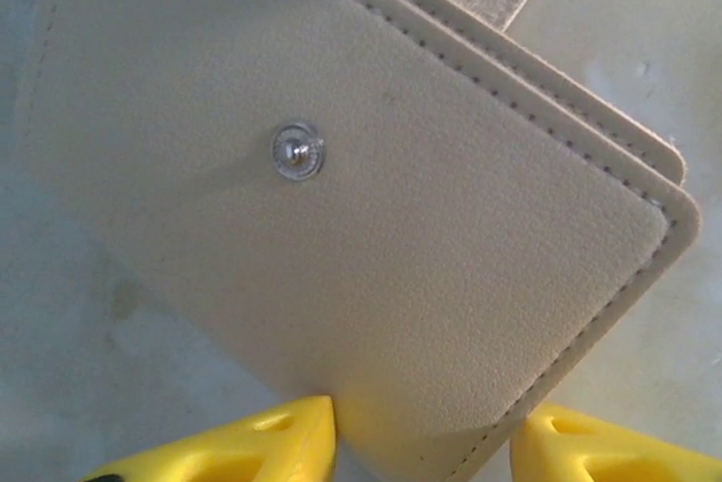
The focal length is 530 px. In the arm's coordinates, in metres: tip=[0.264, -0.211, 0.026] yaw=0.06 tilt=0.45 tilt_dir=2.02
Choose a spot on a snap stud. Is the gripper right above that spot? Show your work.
Snap stud: pixel (297, 151)
Where the gripper would land: (423, 425)
Error right in the image ≈ -0.018 m
Error up in the image ≈ 0.048 m
Image right, in the arm's axes = (cos(yaw), sin(yaw)) = (cos(0.06), sin(0.06)) = (0.998, 0.060)
Image up, in the arm's axes = (-sin(yaw), cos(yaw)) = (-0.060, 0.998)
Move = error right · image right + error up · image up = -0.018 · (0.998, 0.060) + 0.048 · (-0.060, 0.998) = (-0.021, 0.047) m
Target = tip + move = (0.264, -0.211) + (-0.021, 0.047) = (0.243, -0.164) m
Distance to move = √((-0.021)² + 0.047²) = 0.051 m
Lined up (within 0.02 m)? 0.051 ≥ 0.02, so no
